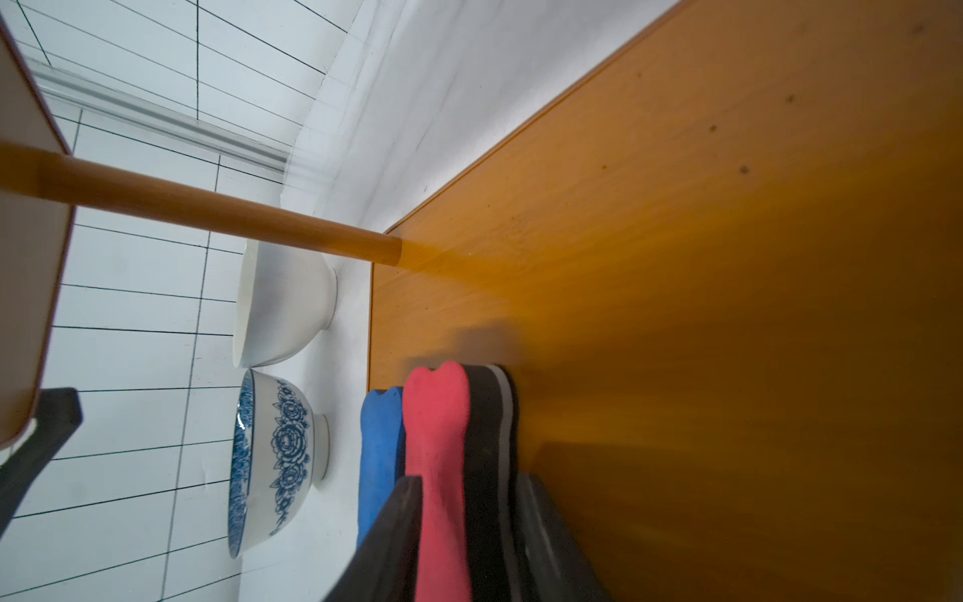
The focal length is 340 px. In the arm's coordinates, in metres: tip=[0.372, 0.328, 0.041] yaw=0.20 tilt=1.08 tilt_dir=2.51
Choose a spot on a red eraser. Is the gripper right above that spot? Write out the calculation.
Red eraser: pixel (438, 458)
Where the gripper would land: (471, 493)
Gap right in the picture: about 0.000 m
Gap up in the picture: about 0.010 m
Picture right, in the arm's axes = (cos(yaw), sin(yaw)) = (cos(0.20), sin(0.20)) = (0.980, 0.199)
Picture up, in the arm's axes = (-sin(yaw), cos(yaw)) = (-0.199, 0.980)
Move = gap right * picture right + gap up * picture up = 0.000 * (0.980, 0.199) + 0.010 * (-0.199, 0.980) = (-0.002, 0.010) m
Goal = tip + move = (0.372, 0.328) + (-0.002, 0.010) = (0.370, 0.338) m
Length of the move = sqrt((-0.002)^2 + 0.010^2) = 0.010 m
Lined up (within 0.02 m)? 0.010 < 0.02, so yes
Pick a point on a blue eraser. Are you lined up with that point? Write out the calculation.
Blue eraser: pixel (377, 453)
Where the gripper would land: (471, 493)
Gap right in the picture: about -0.051 m
Gap up in the picture: about 0.004 m
Picture right, in the arm's axes = (cos(yaw), sin(yaw)) = (cos(0.20), sin(0.20)) = (0.980, 0.199)
Picture up, in the arm's axes = (-sin(yaw), cos(yaw)) = (-0.199, 0.980)
Move = gap right * picture right + gap up * picture up = -0.051 * (0.980, 0.199) + 0.004 * (-0.199, 0.980) = (-0.051, -0.006) m
Goal = tip + move = (0.372, 0.328) + (-0.051, -0.006) = (0.321, 0.322) m
Length of the move = sqrt((-0.051)^2 + (-0.006)^2) = 0.051 m
Lined up (within 0.02 m)? 0.051 >= 0.02, so no
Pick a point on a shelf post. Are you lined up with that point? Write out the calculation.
Shelf post: pixel (208, 208)
Where the gripper would land: (471, 493)
Gap right in the picture: about -0.082 m
Gap up in the picture: about 0.092 m
Picture right, in the arm's axes = (cos(yaw), sin(yaw)) = (cos(0.20), sin(0.20)) = (0.980, 0.199)
Picture up, in the arm's axes = (-sin(yaw), cos(yaw)) = (-0.199, 0.980)
Move = gap right * picture right + gap up * picture up = -0.082 * (0.980, 0.199) + 0.092 * (-0.199, 0.980) = (-0.099, 0.074) m
Goal = tip + move = (0.372, 0.328) + (-0.099, 0.074) = (0.273, 0.402) m
Length of the move = sqrt((-0.099)^2 + 0.074^2) = 0.124 m
Lined up (within 0.02 m)? 0.124 >= 0.02, so no
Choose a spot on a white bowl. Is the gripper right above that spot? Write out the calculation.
White bowl: pixel (284, 307)
Where the gripper would land: (471, 493)
Gap right in the picture: about -0.195 m
Gap up in the picture: about 0.081 m
Picture right, in the arm's axes = (cos(yaw), sin(yaw)) = (cos(0.20), sin(0.20)) = (0.980, 0.199)
Picture up, in the arm's axes = (-sin(yaw), cos(yaw)) = (-0.199, 0.980)
Move = gap right * picture right + gap up * picture up = -0.195 * (0.980, 0.199) + 0.081 * (-0.199, 0.980) = (-0.207, 0.041) m
Goal = tip + move = (0.372, 0.328) + (-0.207, 0.041) = (0.165, 0.369) m
Length of the move = sqrt((-0.207)^2 + 0.041^2) = 0.211 m
Lined up (within 0.02 m)? 0.211 >= 0.02, so no
